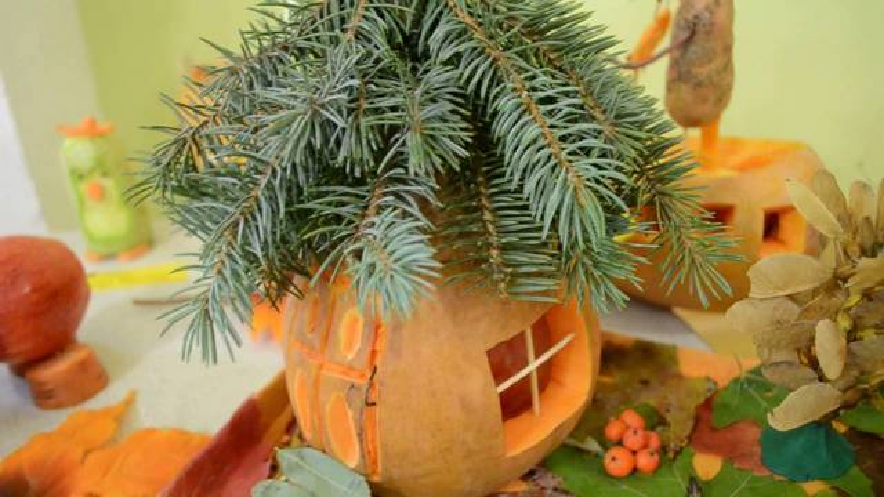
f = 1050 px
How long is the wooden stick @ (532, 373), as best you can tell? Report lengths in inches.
2.1
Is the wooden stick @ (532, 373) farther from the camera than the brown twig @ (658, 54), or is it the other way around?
brown twig
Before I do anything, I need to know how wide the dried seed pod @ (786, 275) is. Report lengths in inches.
0.9
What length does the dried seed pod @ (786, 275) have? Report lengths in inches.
1.8
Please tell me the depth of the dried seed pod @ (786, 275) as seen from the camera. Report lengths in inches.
23.8
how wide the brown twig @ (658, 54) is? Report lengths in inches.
0.2
